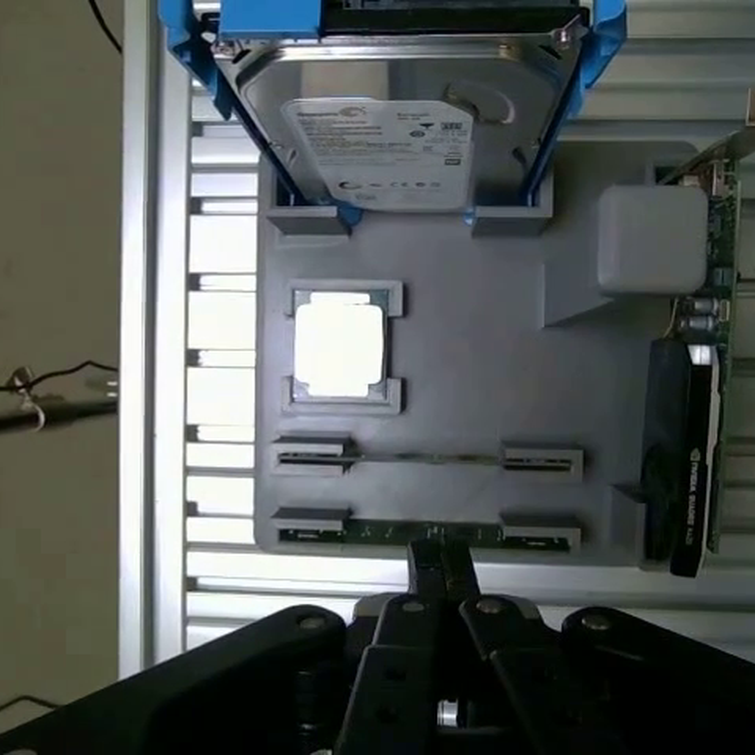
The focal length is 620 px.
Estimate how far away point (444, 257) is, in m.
0.305
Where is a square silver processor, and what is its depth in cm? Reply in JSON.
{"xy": [342, 346], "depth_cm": 29.6}
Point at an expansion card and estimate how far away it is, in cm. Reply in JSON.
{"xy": [681, 456], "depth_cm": 23.1}
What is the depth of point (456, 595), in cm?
12.3
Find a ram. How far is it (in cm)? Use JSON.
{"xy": [378, 534], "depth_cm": 29.6}
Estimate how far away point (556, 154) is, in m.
0.300
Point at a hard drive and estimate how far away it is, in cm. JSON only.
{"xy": [394, 150], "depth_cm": 22.4}
